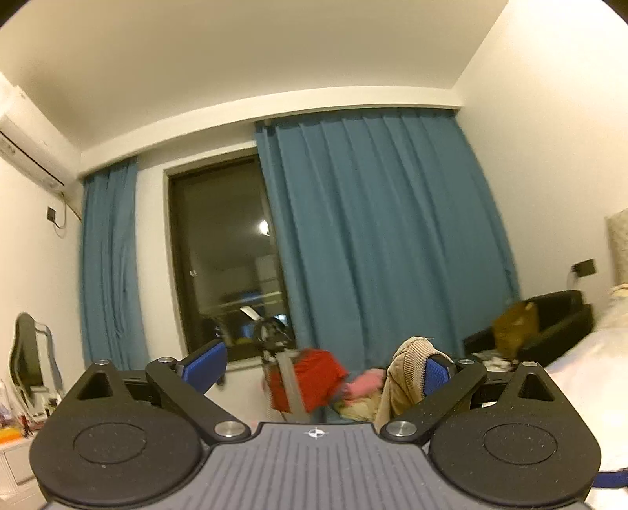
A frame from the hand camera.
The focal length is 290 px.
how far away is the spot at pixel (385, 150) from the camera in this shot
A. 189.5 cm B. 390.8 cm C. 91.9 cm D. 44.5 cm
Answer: A.
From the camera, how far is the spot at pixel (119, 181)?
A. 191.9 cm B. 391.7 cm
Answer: A.
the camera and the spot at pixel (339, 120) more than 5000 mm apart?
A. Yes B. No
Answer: B.
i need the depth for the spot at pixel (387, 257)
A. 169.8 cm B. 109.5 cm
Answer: A.
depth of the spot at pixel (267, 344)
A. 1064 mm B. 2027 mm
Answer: A.
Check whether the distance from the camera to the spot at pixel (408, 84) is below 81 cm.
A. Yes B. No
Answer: B.
